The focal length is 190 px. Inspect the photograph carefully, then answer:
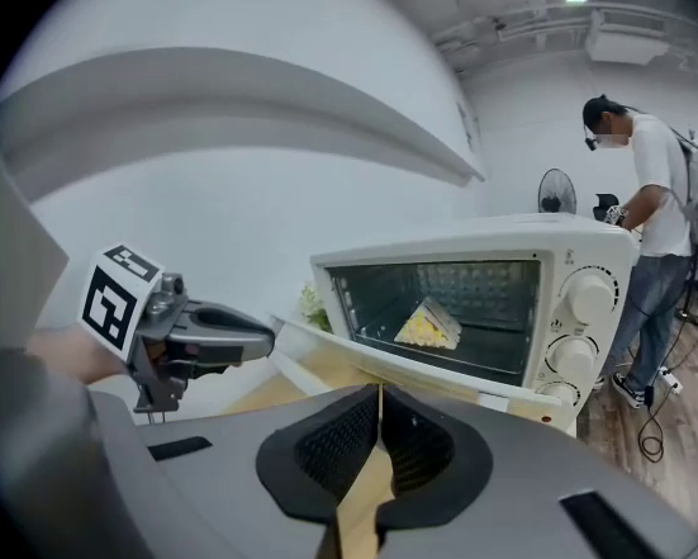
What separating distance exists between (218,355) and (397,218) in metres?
0.863

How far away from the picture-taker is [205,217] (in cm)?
38.2

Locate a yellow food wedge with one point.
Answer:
(430,326)

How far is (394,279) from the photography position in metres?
0.492

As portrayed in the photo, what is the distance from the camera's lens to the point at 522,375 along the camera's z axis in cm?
15.7

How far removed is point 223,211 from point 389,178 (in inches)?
27.85

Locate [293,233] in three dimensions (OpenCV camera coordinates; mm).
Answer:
(-157, -127, 530)

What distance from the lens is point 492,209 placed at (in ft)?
6.990

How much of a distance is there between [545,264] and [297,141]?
66.5 cm

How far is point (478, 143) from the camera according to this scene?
1843mm

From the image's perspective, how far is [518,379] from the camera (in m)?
0.165

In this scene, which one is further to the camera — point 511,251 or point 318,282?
point 318,282

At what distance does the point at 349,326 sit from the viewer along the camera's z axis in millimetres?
391

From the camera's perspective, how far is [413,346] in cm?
29.2

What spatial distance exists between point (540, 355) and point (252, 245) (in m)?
0.565

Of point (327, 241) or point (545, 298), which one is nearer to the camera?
point (545, 298)

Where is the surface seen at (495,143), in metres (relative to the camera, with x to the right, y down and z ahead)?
(1.863, -1.861, 1.805)

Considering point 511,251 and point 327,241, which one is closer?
point 511,251
